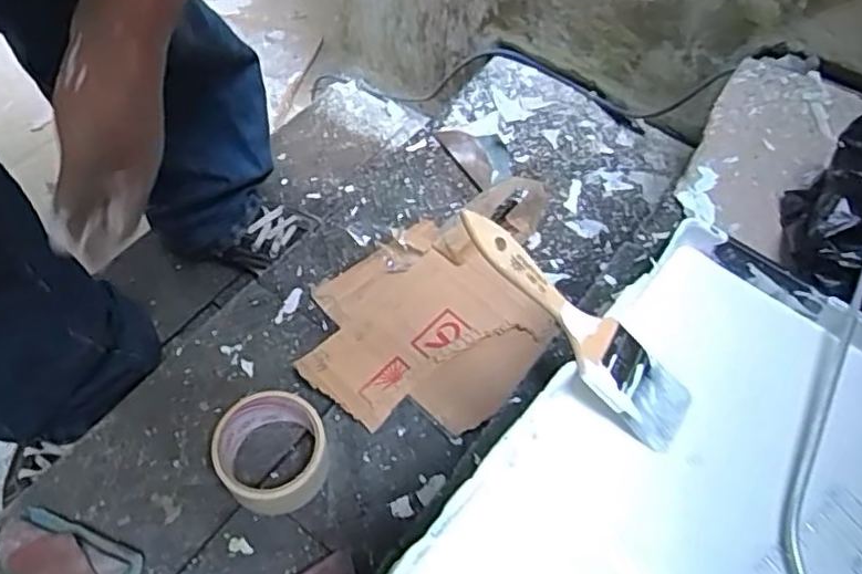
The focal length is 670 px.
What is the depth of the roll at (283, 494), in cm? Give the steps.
Edges: (269, 390), (269, 516)
Actual size across the line of sight ~ 10.4 cm
Size in the image = 516 - 390 = 126 px
Depth = focal length * actual size / size in the image = 670 * 10.4 / 126 = 55.3 cm
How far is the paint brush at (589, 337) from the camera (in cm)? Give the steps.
Edges: (460, 211), (678, 431)
Actual size across the line of sight ~ 18.7 cm
Size in the image = sqrt((678 - 460)**2 + (431 - 211)**2) = 310 px
Depth = focal length * actual size / size in the image = 670 * 18.7 / 310 = 40.4 cm
